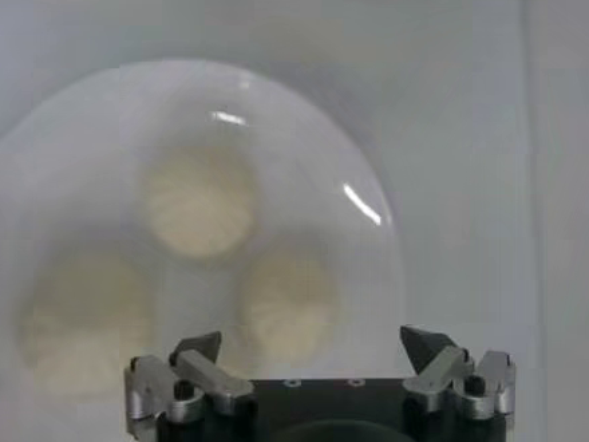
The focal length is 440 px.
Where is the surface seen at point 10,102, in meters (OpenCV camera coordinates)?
(-0.180, -0.075, 0.279)

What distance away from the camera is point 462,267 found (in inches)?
16.71

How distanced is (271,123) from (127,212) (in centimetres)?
12.4

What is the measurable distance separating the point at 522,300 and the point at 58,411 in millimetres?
430

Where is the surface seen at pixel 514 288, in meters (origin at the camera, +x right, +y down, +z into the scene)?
(0.228, 0.070, 0.452)

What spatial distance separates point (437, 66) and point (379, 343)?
0.898 ft

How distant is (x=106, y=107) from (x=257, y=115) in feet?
0.346

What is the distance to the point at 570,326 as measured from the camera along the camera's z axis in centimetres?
48.3

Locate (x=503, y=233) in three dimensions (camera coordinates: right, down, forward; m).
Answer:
(0.216, 0.013, 0.453)

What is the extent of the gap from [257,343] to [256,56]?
0.224 metres

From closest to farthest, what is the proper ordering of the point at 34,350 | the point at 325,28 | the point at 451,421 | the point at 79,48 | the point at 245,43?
the point at 451,421, the point at 34,350, the point at 79,48, the point at 245,43, the point at 325,28

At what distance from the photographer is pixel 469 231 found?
434 millimetres

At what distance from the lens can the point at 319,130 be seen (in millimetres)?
351

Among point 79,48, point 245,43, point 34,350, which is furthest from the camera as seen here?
point 245,43

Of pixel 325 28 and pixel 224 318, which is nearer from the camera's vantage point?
pixel 224 318

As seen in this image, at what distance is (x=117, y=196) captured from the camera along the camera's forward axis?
11.56 inches

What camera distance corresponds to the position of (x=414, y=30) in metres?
0.432

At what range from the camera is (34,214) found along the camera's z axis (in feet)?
0.877

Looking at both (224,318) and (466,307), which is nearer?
(224,318)

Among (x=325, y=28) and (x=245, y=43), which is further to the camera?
(x=325, y=28)

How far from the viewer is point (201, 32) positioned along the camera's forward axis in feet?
1.113

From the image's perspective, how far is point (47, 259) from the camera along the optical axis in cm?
27.1

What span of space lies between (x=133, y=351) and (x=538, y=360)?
1.332ft
